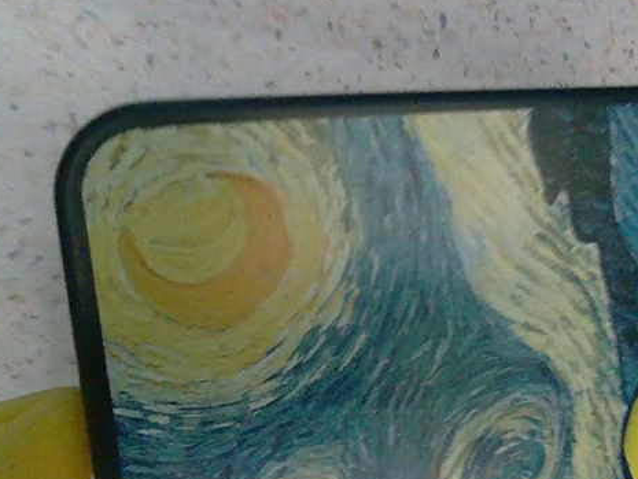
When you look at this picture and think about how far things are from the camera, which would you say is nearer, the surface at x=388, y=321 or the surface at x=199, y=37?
surface at x=388, y=321
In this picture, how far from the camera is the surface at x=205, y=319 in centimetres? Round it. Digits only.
10
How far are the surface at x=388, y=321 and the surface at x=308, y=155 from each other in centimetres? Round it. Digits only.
4
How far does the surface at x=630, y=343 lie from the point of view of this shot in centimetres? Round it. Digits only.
11
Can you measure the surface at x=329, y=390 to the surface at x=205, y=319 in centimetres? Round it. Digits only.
3
